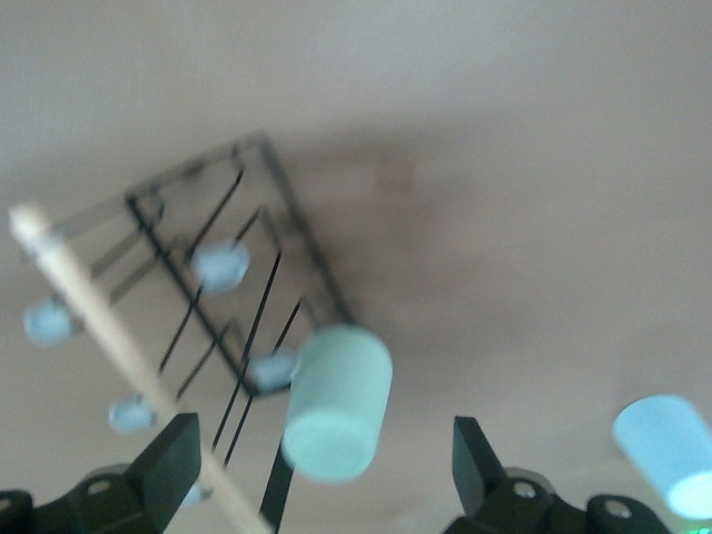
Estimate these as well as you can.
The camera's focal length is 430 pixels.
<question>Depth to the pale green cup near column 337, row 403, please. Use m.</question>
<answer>Approximately 0.262m.</answer>
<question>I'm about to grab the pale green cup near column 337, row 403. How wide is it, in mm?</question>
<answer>Around 64mm across.</answer>
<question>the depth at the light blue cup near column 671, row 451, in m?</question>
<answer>It's about 0.368m away.</answer>
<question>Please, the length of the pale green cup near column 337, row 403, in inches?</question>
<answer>4.3in, roughly.</answer>
